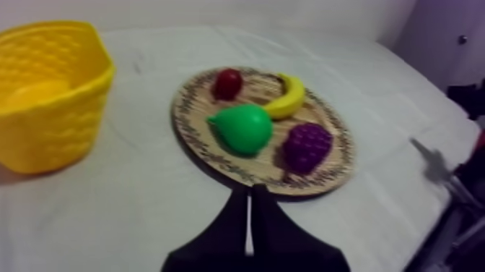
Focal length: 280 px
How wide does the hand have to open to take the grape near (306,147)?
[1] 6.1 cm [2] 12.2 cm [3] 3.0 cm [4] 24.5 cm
[1]

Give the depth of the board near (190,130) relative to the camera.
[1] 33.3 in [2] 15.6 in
[2]

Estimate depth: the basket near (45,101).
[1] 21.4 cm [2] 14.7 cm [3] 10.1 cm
[1]

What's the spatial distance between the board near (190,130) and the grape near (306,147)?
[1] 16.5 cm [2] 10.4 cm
[1]

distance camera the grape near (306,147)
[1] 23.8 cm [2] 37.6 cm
[2]

